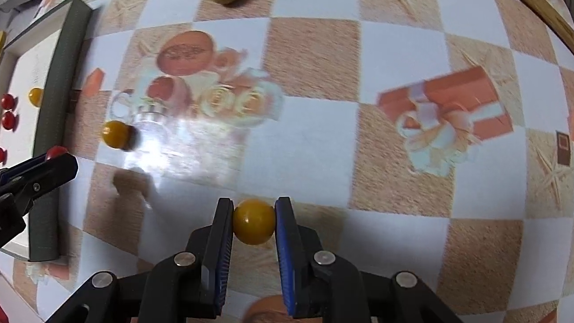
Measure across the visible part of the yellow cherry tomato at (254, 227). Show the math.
Physical span ≈ 2.1 cm
Endpoints: (254, 198), (254, 246)
Span in pixels = 246 − 198 = 48 px
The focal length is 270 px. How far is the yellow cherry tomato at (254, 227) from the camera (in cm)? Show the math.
Depth = focal length × physical span / span in pixels = 270 × 2.1 / 48 = 11.8 cm
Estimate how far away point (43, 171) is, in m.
0.131
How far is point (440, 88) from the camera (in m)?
0.143
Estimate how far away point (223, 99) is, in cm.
18.2
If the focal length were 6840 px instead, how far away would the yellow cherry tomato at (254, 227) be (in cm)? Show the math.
Depth = focal length × physical span / span in pixels = 6840 × 2.1 / 48 = 299.2 cm
